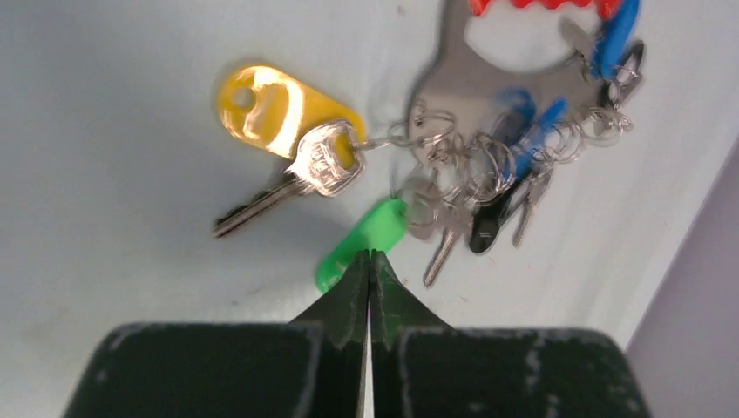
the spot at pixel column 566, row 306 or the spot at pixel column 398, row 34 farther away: The spot at pixel column 566, row 306
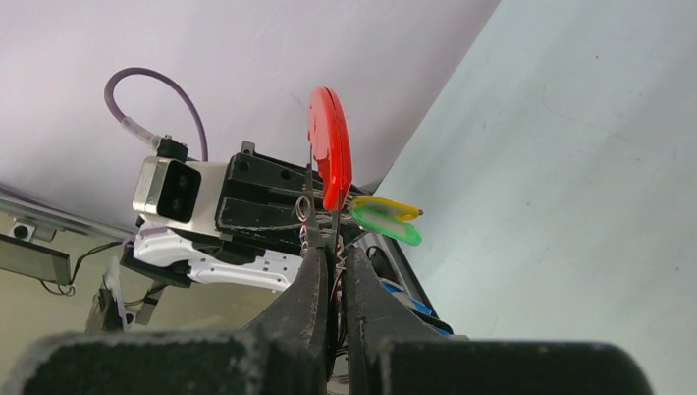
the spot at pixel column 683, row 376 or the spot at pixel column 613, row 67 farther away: The spot at pixel column 613, row 67
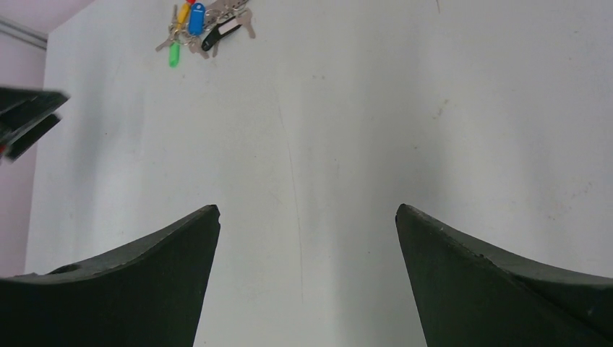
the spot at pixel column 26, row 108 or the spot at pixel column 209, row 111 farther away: The spot at pixel column 209, row 111
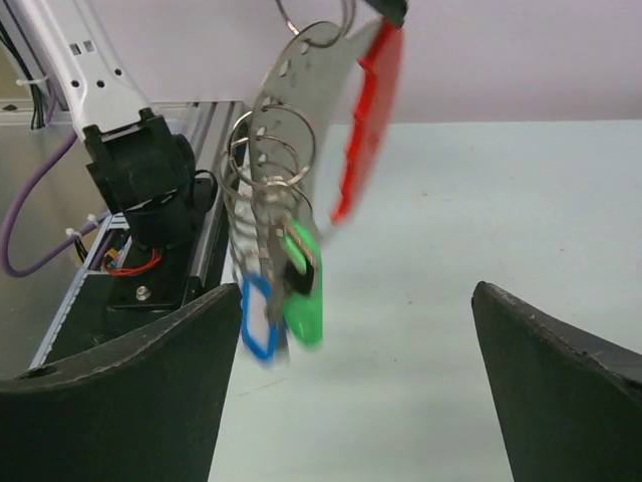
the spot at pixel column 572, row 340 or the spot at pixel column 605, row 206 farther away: The spot at pixel column 605, row 206
